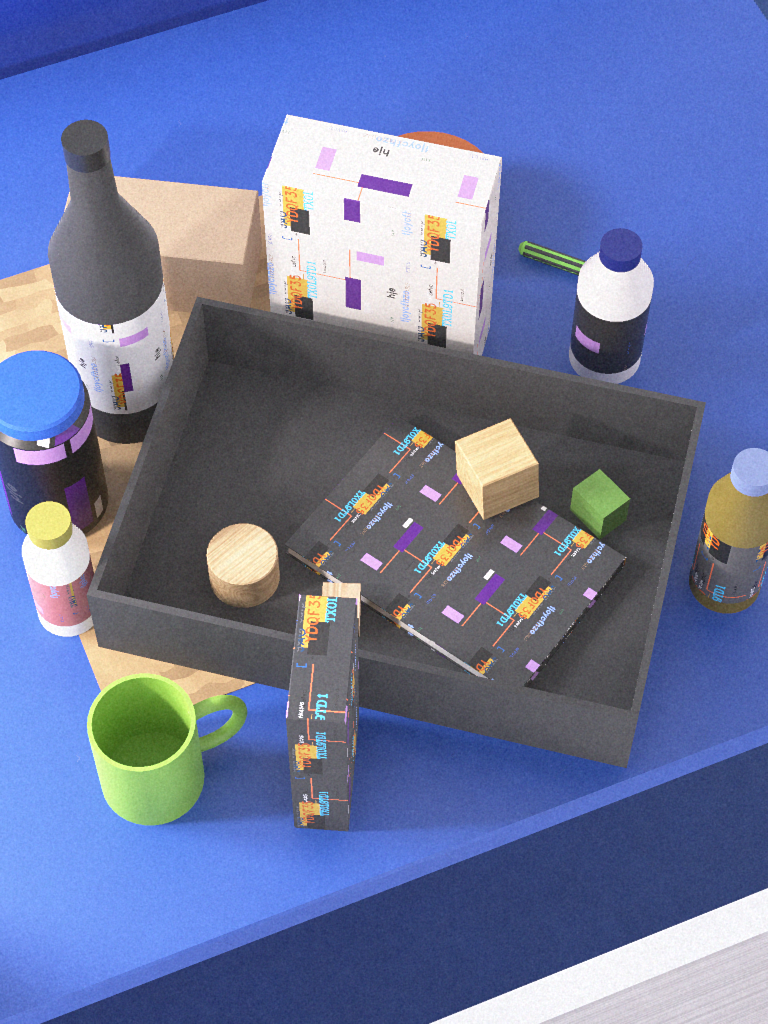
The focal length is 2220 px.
Q: Report the point-to-point distance between the block seen at (600, 504) and the cube seen at (497, 468).
Options: 0.08 m | 0.12 m | 0.19 m | 0.05 m
A: 0.08 m
Q: How far is the bottle seen at (611, 309) located from the mug seen at (149, 737)?
Options: 0.16 m | 0.45 m | 0.27 m
A: 0.45 m
Q: Tell me how far into the scene the cube seen at (497, 468) sits, measured from the camera.
Options: 1.00 m | 0.63 m | 1.57 m | 0.40 m
A: 1.57 m
